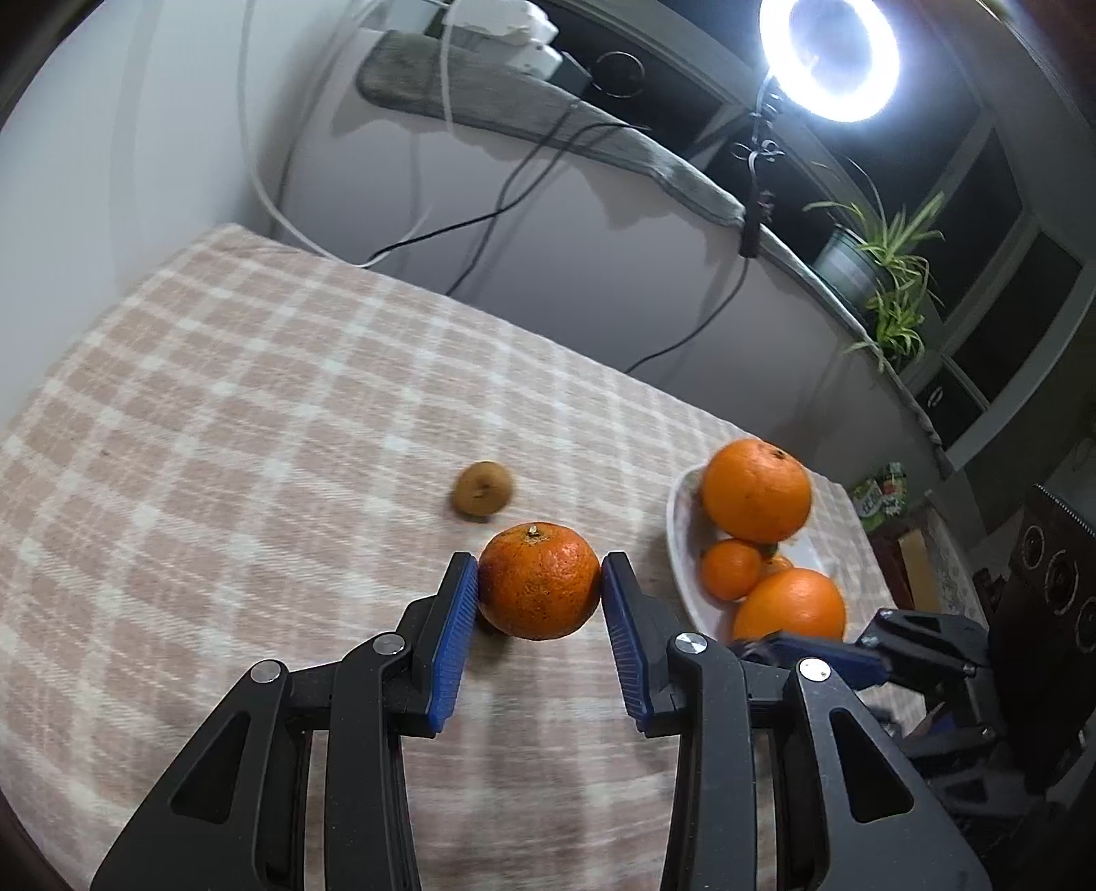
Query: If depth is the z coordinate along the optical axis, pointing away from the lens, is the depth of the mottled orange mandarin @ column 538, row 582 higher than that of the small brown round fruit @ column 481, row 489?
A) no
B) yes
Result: A)
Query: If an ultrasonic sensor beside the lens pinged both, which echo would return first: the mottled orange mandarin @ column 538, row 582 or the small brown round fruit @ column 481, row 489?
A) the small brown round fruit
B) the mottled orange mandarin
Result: B)
